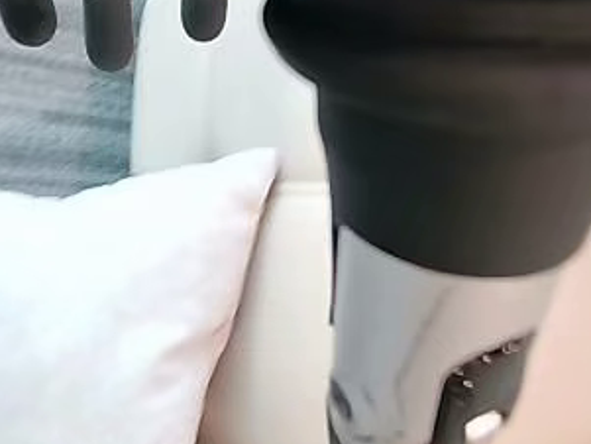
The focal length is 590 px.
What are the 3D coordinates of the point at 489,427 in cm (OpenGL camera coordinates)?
(2.7, -2.9, -9.5)

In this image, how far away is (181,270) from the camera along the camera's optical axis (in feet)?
1.18

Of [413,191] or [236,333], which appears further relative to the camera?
[236,333]

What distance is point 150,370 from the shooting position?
13.57 inches

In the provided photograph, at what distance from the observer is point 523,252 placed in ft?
0.23

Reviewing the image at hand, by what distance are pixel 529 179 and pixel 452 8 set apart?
0.78 inches

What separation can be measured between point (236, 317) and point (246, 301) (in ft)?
0.04

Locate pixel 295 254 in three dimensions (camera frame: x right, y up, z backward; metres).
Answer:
(-0.002, -0.019, -0.380)

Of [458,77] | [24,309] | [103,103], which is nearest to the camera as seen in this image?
[458,77]

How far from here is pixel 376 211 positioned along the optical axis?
70 millimetres

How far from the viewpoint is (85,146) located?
61.4 cm

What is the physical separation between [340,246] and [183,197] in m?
0.30

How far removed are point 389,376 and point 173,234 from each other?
29.0cm

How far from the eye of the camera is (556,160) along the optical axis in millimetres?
65

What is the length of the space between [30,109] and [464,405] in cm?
58.7

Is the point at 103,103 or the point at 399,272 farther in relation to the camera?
the point at 103,103

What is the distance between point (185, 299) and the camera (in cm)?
35.7

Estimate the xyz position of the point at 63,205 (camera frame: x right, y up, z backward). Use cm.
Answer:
(-15.5, 1.1, -37.8)

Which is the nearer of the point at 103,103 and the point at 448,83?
the point at 448,83

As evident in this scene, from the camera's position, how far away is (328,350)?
0.36m

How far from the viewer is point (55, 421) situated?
334 mm

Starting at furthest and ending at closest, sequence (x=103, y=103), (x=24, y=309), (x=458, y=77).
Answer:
(x=103, y=103), (x=24, y=309), (x=458, y=77)
